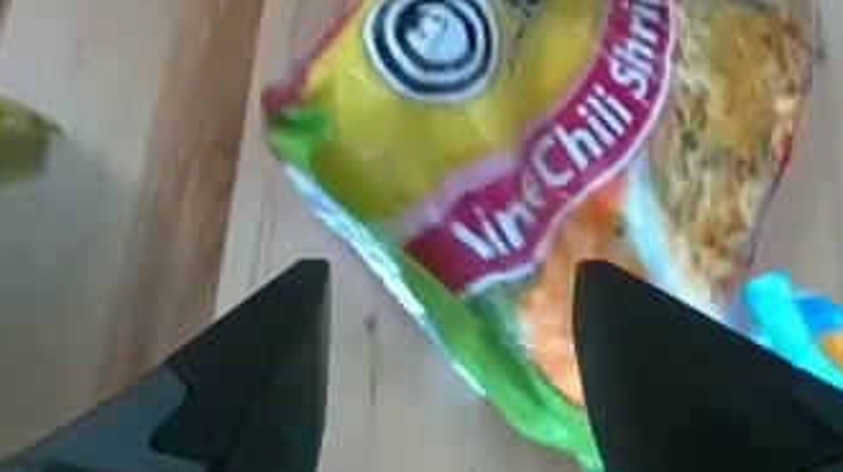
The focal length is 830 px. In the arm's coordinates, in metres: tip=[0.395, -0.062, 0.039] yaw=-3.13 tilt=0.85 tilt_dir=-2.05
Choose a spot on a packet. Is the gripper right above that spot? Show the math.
Packet: pixel (573, 110)
Where the gripper would land: (315, 351)
Error right in the image ≈ 0.036 m
Error up in the image ≈ 0.042 m
Image right, in the arm's axes = (cos(yaw), sin(yaw)) = (cos(-3.13), sin(-3.13)) = (-1.000, -0.012)
Image up, in the arm's axes = (-sin(yaw), cos(yaw)) = (0.012, -1.000)
Move = error right × image right + error up × image up = 0.036 × (-1.000, -0.012) + 0.042 × (0.012, -1.000) = (-0.035, -0.042) m
Goal = tip + move = (0.395, -0.062) + (-0.035, -0.042) = (0.360, -0.104) m
Distance to move = √((-0.035)² + (-0.042)²) = 0.055 m
Lined up (within 0.02 m)? 0.055 ≥ 0.02, so no
